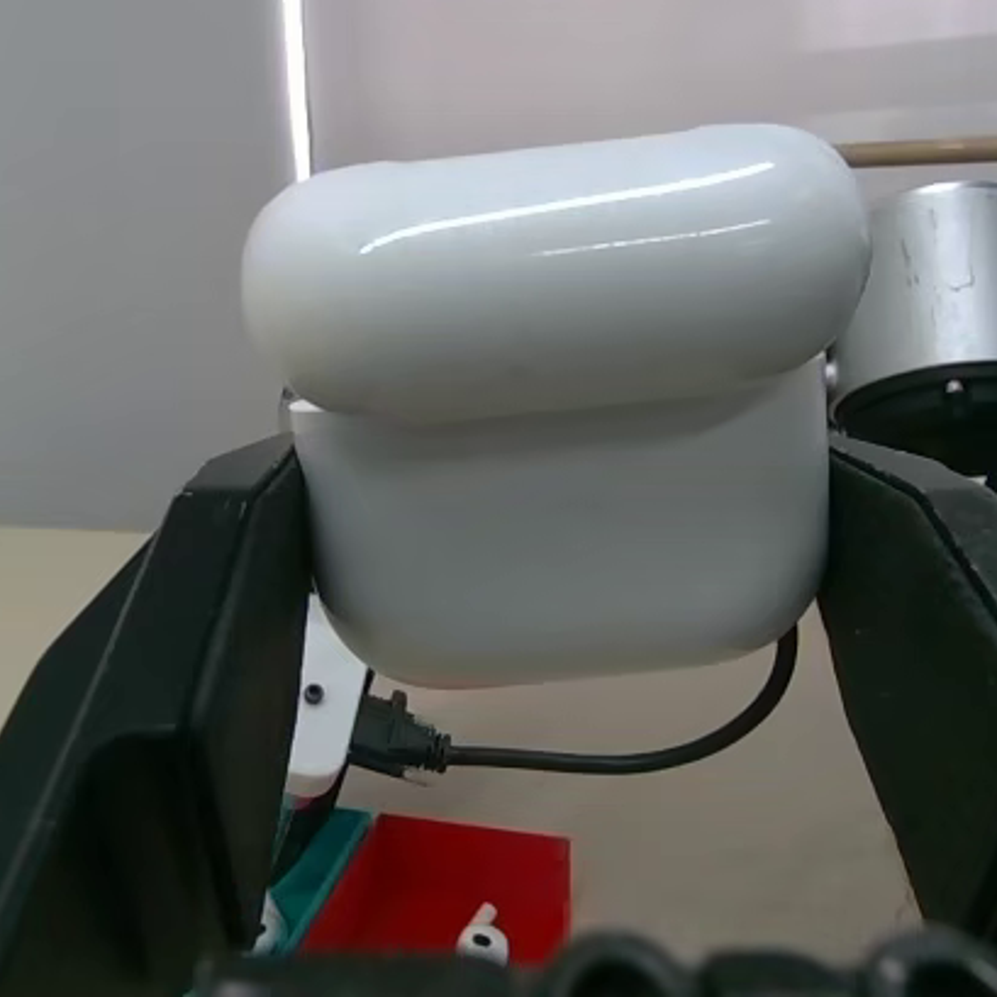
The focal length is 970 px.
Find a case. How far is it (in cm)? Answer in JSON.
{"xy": [557, 413], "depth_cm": 8.5}
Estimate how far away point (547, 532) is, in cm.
8.9
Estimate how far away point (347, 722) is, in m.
0.26
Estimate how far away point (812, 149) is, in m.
0.08
